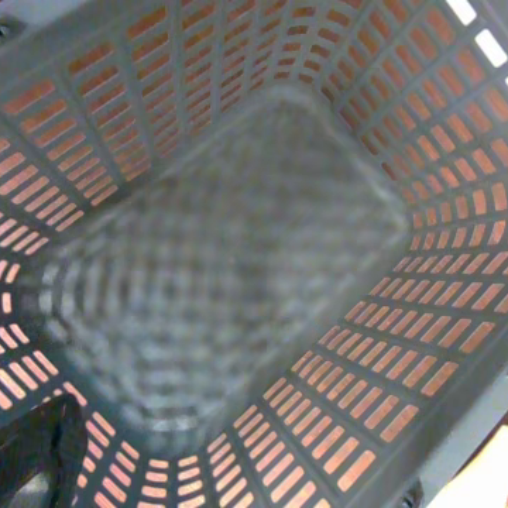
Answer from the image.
Compared with the jaws, is the basket at 270,220 on the left or the right? -> Left, that's it.
How far does the camera sit from the basket at 270,220? -> Roughly 47.0 cm from the viewpoint.
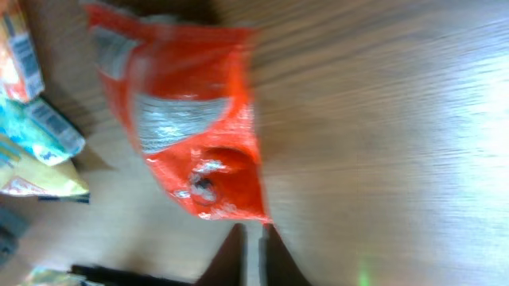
Compared with the jaws, is the green packet at 34,126 on the left or the right? -> Left, that's it.
How far does the camera sit from the green packet at 34,126? -> Roughly 20.6 cm from the viewpoint.
